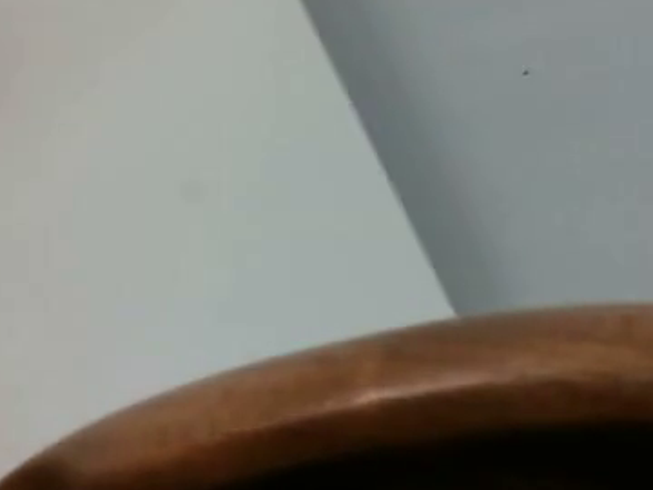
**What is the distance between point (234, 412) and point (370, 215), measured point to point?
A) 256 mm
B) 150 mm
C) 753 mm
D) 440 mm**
D

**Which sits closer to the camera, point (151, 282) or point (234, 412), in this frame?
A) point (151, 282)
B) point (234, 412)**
B

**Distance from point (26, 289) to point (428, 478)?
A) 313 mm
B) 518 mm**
A

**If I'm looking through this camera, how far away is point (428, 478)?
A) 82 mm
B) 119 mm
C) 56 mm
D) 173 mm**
B

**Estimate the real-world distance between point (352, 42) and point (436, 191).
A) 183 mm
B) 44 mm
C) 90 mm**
C

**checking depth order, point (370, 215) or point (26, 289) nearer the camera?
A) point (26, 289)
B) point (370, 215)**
A

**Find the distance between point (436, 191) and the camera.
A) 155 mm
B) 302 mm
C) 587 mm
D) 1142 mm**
C

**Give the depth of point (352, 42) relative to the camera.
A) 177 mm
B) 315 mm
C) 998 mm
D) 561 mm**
D

